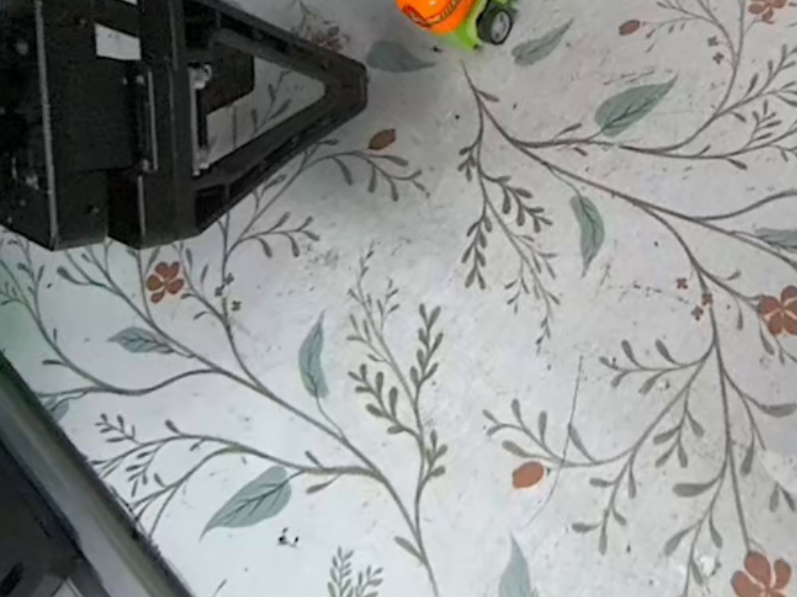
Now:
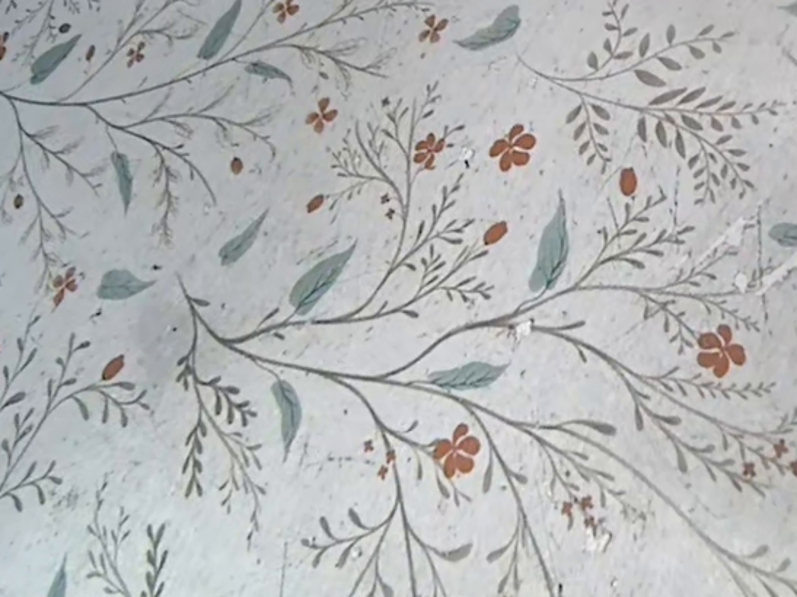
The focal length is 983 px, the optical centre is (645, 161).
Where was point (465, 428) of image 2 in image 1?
[796, 291]
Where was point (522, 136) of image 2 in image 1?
out of view
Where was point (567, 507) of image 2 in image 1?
out of view
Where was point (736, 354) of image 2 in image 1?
out of view
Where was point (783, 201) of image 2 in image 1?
out of view
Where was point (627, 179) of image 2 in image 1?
out of view
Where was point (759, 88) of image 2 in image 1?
out of view
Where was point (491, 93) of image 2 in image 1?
out of view
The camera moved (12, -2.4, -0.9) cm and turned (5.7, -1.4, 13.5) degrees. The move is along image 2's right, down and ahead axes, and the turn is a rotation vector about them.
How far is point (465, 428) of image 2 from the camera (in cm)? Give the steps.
Same point in image 1: (796, 291)
Lens distortion: small, but non-square pixels can throw off triangulation
Depth: about 30.3 cm
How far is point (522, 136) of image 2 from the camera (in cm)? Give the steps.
Same point in image 1: out of view, so can't triangulate
Depth: about 33.9 cm
